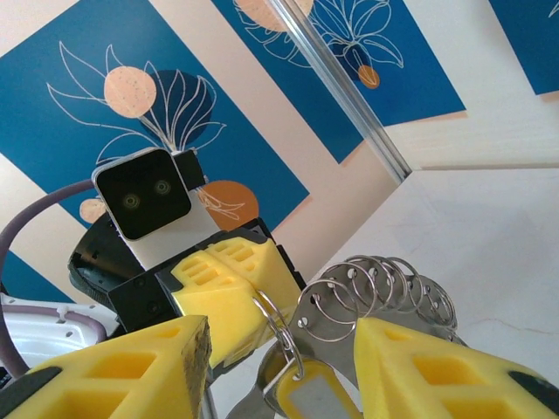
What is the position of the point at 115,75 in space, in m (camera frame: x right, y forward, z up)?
(-0.330, 0.693, 0.273)

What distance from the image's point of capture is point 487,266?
1.647 ft

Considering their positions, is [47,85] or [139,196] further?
[47,85]

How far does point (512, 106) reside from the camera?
0.559 meters

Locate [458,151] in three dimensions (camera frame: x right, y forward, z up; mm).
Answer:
(386, 727, 124)

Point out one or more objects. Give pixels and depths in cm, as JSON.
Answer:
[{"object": "key", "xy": [303, 399], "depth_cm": 12.4}]

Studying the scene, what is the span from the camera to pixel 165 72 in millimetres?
724

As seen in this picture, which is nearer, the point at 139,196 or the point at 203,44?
the point at 139,196

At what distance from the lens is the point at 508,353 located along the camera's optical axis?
15.40 inches

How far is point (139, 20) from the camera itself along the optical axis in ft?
2.289

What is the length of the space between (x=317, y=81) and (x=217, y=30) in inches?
10.25

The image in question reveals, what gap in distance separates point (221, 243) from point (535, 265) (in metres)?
0.465

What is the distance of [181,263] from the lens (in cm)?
17.0

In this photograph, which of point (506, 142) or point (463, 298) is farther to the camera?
point (506, 142)

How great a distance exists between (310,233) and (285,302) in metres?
0.736

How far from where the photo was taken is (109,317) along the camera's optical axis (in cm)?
32.1

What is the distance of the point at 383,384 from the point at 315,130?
817 mm

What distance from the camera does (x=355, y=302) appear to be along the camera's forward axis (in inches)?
4.87
